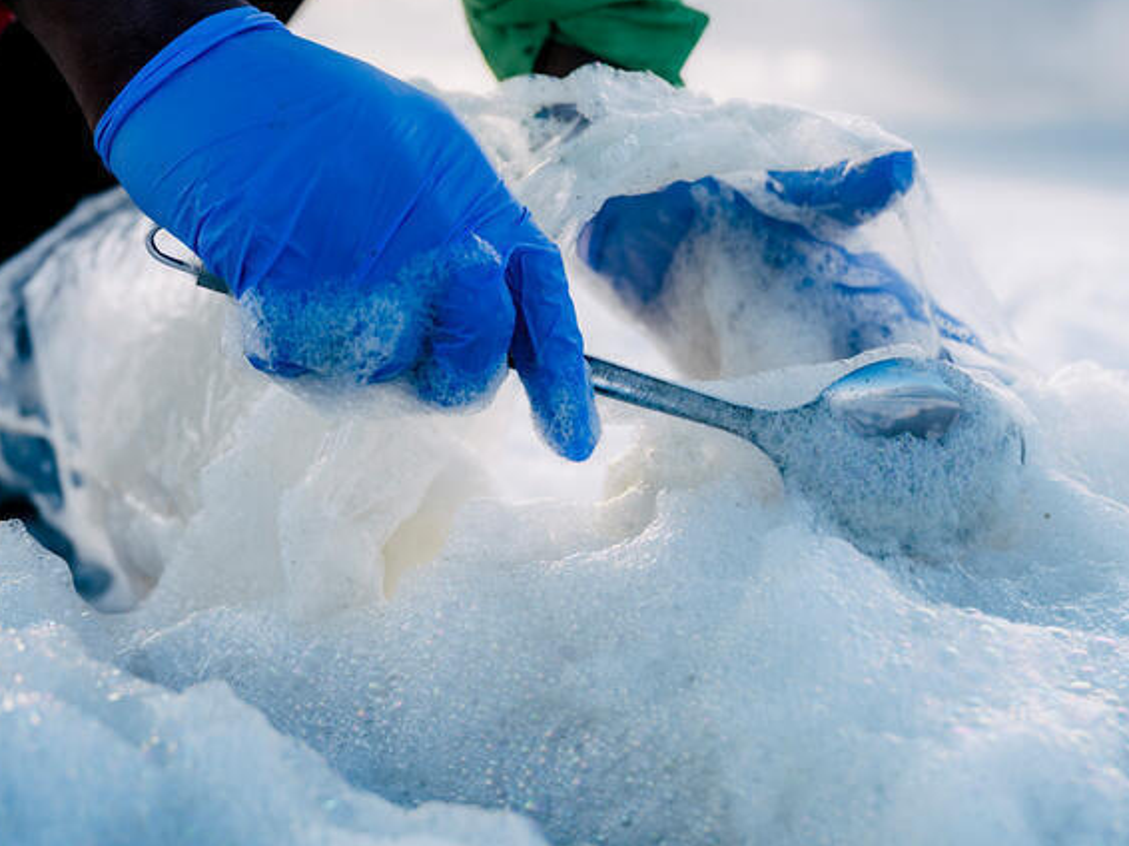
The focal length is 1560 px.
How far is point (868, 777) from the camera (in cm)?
41.7
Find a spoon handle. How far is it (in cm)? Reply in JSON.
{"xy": [601, 372], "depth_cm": 51.5}
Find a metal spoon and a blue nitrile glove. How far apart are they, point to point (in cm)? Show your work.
Metal spoon: pixel (842, 435), depth ≈ 51.4 cm
Blue nitrile glove: pixel (350, 222), depth ≈ 47.2 cm
Difference in the image plane ≈ 16.8 cm
Depth difference = 51.4 - 47.2 = 4.2 cm
Straight-line distance = sqrt(difference in the image plane^2 + depth difference^2) = sqrt(16.8^2 + 4.2^2) = 17.3 cm
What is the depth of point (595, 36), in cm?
69.2
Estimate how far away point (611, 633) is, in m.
0.484
